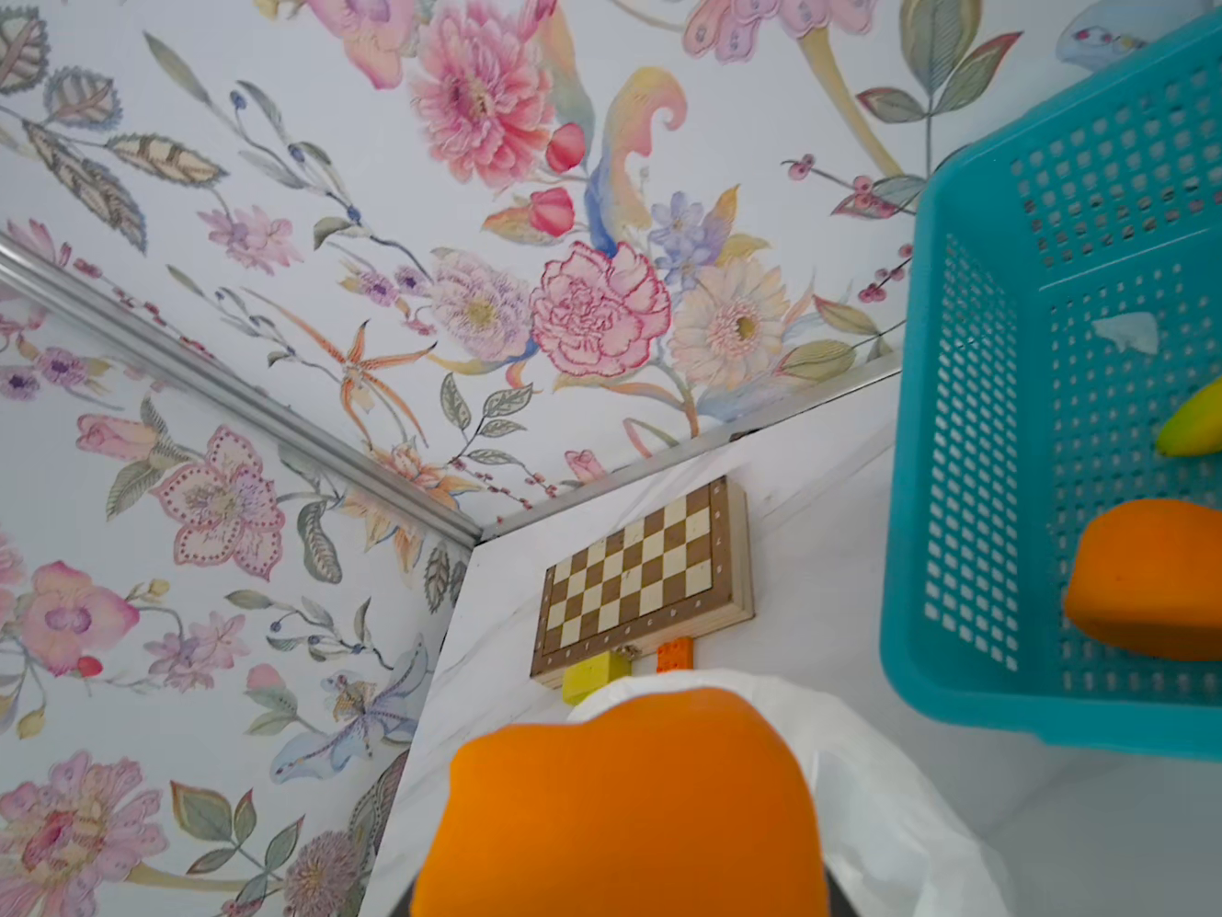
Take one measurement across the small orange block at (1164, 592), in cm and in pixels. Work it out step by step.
Real span ≈ 6.8 cm
Edges: (1154, 657), (1180, 502)
Apparent span = √((1180 − 1154)² + (657 − 502)²) = 157 px
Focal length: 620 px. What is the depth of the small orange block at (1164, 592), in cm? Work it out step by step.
Distance = focal length × real span / apparent span = 620 × 6.8 / 157 = 26.9 cm
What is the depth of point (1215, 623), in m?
0.25
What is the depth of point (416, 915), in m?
0.07
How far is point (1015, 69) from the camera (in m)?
0.37
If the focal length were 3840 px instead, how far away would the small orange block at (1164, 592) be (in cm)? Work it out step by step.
Distance = focal length × real span / apparent span = 3840 × 6.8 / 157 = 166.3 cm
